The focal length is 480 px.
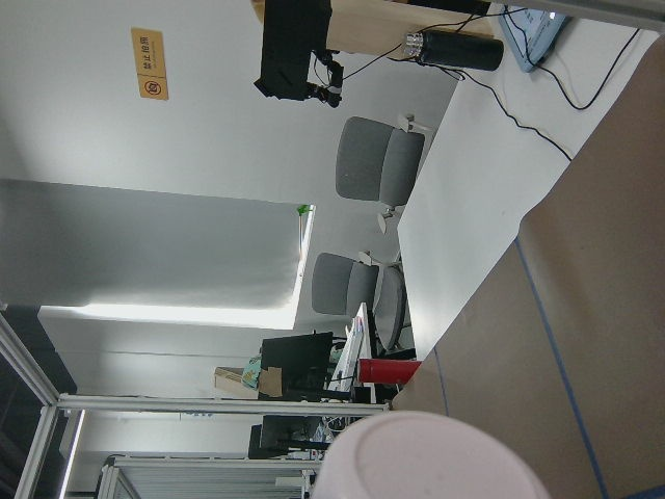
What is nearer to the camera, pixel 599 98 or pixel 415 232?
pixel 599 98

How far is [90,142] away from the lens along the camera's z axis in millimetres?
2959

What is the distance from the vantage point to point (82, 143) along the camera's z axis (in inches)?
116.42

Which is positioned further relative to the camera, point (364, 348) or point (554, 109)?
point (364, 348)

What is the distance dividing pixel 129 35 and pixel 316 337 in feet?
5.928

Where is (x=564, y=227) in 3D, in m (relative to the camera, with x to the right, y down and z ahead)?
(0.320, -0.029, 0.665)

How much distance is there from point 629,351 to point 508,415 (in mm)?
286

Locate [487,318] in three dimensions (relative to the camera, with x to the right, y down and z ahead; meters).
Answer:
(0.278, 0.128, 0.867)

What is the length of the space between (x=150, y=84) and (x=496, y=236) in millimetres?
2298

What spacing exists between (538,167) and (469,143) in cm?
34.1

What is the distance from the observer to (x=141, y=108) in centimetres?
278.9

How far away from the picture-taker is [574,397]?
24.49 inches

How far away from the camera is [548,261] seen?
2.289ft

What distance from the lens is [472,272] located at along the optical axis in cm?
117.6

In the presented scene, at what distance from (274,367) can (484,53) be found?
5.178 feet

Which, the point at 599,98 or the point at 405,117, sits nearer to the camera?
the point at 599,98

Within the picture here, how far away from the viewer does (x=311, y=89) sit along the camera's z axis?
4.087ft

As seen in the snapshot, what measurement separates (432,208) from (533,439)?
0.870 m

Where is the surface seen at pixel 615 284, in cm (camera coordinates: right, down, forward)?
(33.1, 4.3, 56.4)

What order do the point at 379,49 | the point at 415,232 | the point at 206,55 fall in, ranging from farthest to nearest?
the point at 206,55, the point at 415,232, the point at 379,49

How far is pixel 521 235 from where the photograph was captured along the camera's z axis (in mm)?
771

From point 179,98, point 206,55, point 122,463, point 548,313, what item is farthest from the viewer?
point 179,98

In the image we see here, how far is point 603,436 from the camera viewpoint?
0.566m
